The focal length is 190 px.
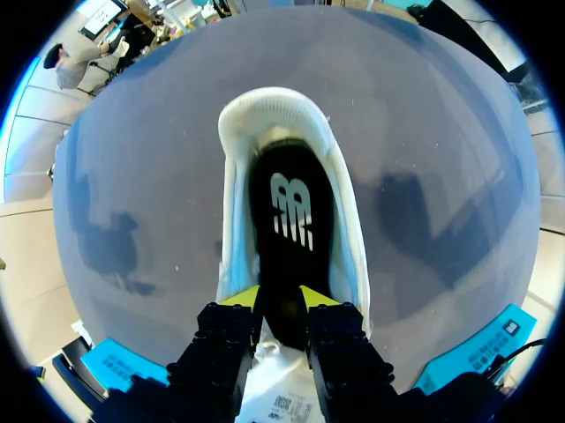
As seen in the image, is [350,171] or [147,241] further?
[147,241]

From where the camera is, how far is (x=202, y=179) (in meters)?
0.19

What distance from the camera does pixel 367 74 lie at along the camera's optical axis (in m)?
0.16

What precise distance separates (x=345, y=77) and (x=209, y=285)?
29.2cm

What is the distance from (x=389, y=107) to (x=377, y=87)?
0.097 feet

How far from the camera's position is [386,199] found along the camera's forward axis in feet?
0.56

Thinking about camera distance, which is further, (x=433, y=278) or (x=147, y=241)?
(x=147, y=241)

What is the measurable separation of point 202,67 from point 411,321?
448mm

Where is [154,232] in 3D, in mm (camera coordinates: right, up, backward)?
(-163, -21, -202)

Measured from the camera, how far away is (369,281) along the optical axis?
7.01 inches

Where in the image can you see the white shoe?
[269, 106]

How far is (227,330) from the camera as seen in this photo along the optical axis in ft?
0.23

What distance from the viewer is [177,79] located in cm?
18.4

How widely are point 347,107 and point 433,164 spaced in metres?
0.12

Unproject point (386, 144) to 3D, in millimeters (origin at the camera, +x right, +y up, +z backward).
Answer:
(111, 75, -165)

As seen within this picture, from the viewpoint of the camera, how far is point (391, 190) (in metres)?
0.17

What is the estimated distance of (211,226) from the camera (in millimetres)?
192
